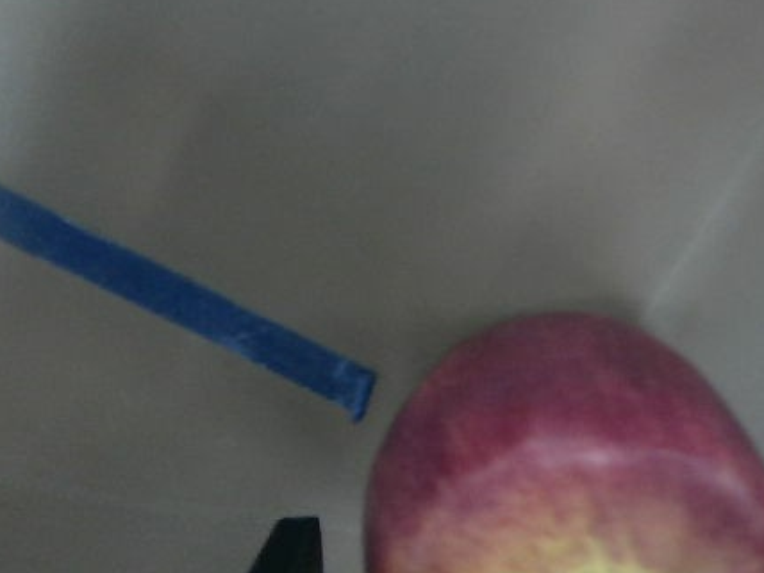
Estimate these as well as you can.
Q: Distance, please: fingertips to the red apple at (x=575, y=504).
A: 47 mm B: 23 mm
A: A
